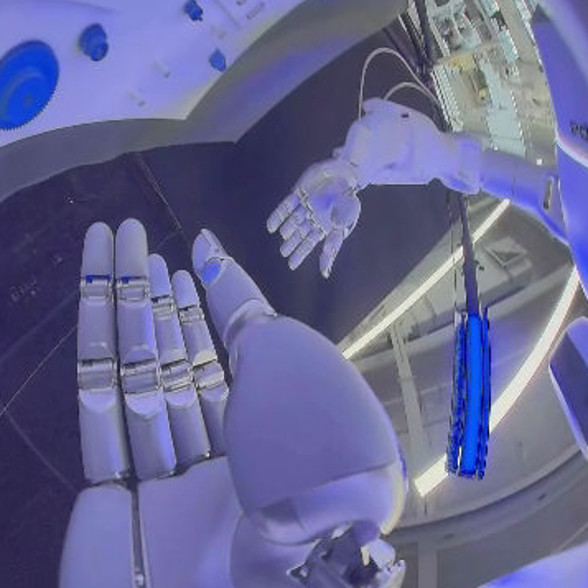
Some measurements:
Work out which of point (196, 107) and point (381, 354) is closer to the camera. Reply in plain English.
For point (196, 107) versus point (381, 354), closer to the camera is point (196, 107).
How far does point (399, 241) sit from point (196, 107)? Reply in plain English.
The distance from point (196, 107) to point (399, 241) is 1.31 m.
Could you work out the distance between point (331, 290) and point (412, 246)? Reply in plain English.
A straight line from point (331, 290) to point (412, 246) would be 0.63 m long.
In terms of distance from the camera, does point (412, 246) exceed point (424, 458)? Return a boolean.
false
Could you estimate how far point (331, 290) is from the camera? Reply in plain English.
Point (331, 290) appears at a camera distance of 1.33 m.
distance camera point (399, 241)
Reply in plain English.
The distance from the camera to point (399, 241) comes out to 1.35 m.
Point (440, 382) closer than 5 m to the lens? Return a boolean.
true
